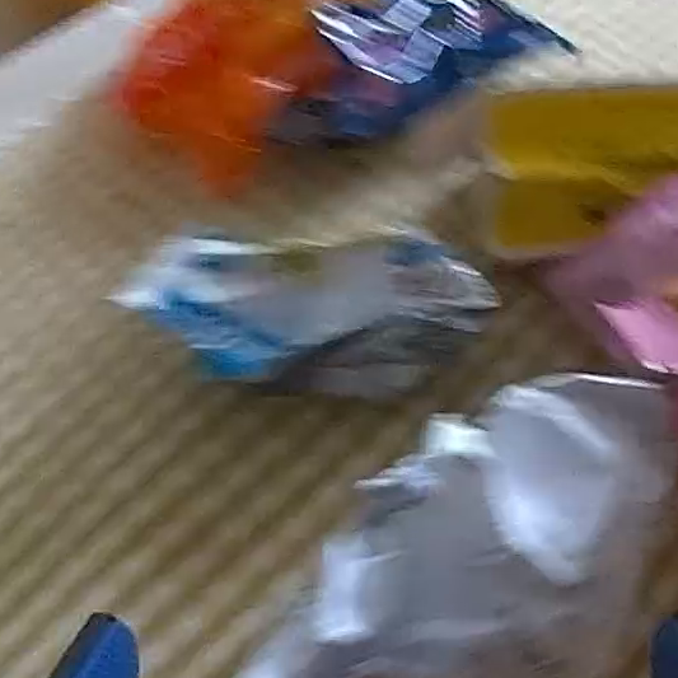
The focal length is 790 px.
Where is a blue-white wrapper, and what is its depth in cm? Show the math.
Pixel: (303, 318)
Edges: (143, 320), (494, 311)
Span in the image = sqrt((494 - 143)**2 + (320 - 311)**2) = 351 px
Physical span ~ 8.9 cm
Depth = focal length * physical span / span in the image = 790 * 8.9 / 351 = 20.0 cm
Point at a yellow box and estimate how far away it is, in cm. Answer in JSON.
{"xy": [658, 139], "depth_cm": 20.3}
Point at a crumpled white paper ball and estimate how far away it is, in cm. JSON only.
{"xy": [492, 559], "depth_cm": 14.0}
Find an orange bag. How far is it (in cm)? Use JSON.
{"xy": [224, 62], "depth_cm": 24.4}
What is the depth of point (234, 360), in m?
0.185
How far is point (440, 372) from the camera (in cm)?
21.7
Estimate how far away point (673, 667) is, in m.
0.100
